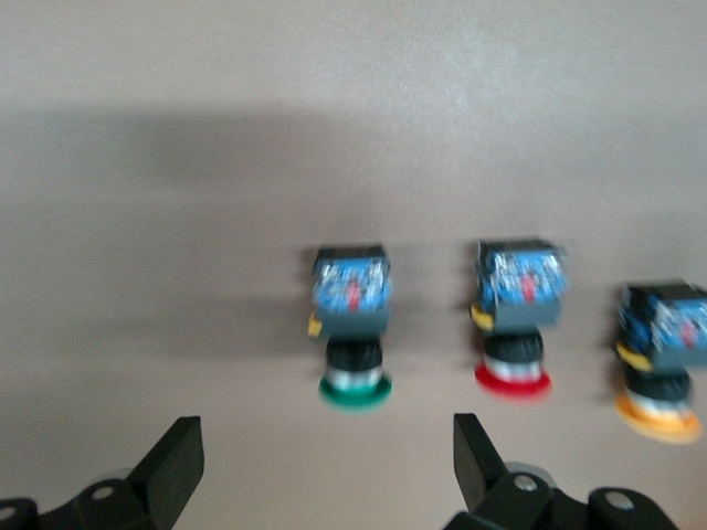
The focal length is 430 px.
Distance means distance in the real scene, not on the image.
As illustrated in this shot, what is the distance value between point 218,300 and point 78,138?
0.328ft

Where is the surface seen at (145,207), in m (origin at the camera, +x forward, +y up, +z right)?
(0.208, 0.029, -0.103)

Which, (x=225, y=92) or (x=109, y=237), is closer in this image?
(x=225, y=92)

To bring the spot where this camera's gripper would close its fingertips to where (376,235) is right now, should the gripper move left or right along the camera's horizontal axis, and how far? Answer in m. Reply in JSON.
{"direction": "right", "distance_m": 0.021}

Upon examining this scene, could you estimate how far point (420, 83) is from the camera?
19.3 centimetres

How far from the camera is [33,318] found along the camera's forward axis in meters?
0.226

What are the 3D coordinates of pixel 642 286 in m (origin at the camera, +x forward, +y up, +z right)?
(0.226, -0.011, 0.152)

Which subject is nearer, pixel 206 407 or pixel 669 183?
pixel 669 183

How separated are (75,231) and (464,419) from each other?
0.201 metres

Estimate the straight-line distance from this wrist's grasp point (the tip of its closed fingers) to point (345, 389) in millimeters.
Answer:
48

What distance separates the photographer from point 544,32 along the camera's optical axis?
187 mm

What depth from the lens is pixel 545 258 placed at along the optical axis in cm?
19.7

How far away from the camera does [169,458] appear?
0.122 meters

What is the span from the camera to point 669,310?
0.671ft

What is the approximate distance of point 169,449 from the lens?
124 millimetres

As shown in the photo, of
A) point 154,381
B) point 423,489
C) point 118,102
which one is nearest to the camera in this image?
point 118,102

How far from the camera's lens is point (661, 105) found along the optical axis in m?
0.200

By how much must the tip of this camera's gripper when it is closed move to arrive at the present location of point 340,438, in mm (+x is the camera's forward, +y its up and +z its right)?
(96, -45, 1)

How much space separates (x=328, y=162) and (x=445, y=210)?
2.46 inches

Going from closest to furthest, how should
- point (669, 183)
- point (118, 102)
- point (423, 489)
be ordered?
point (118, 102) → point (669, 183) → point (423, 489)

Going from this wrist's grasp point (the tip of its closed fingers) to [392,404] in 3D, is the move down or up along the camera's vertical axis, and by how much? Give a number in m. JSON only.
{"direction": "down", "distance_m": 0.022}

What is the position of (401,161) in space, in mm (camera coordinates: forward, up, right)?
(205, 50, 22)

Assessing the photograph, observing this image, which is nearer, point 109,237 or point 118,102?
point 118,102

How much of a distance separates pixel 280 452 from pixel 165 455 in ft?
0.500

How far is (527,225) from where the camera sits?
217 mm

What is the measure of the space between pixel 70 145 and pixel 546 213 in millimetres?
232

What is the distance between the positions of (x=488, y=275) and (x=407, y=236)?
0.145 ft
